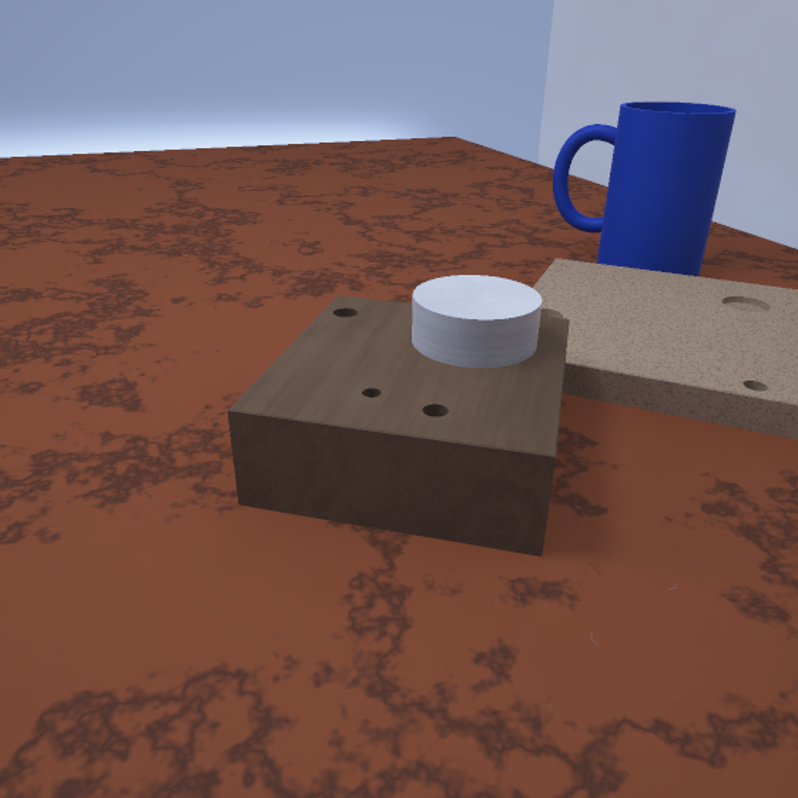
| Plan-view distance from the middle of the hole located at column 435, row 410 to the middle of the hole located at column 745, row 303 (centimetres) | 23 cm |
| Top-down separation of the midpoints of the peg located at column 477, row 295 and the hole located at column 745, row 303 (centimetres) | 18 cm |
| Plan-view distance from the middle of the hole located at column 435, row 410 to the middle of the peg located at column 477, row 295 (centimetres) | 6 cm |
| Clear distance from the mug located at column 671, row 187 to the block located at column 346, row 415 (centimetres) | 18 cm |
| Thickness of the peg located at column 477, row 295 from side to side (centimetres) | 5 cm |
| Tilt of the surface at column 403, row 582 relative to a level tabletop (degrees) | 0 degrees |
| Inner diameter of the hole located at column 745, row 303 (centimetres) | 2 cm |
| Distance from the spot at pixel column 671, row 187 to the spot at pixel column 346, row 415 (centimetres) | 30 cm |
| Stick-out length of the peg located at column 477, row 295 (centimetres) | 2 cm |
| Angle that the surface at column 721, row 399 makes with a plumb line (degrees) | 1 degree |
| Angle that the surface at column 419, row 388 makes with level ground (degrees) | 0 degrees |
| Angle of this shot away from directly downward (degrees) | 62 degrees |
